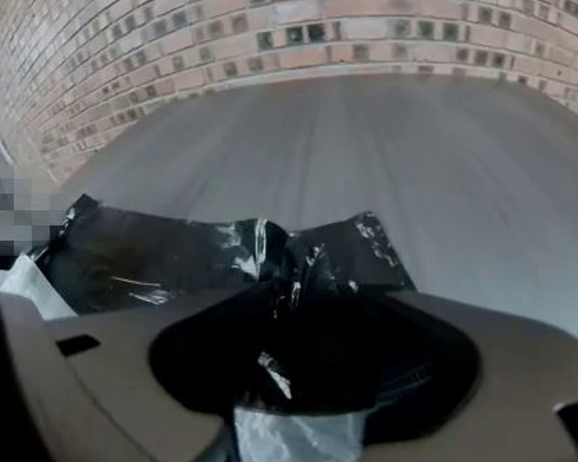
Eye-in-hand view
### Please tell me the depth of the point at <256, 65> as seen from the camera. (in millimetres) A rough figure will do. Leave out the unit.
451

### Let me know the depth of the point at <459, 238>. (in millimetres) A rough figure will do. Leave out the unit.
121

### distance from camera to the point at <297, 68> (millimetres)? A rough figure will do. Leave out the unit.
443

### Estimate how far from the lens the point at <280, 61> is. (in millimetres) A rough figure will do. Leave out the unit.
434

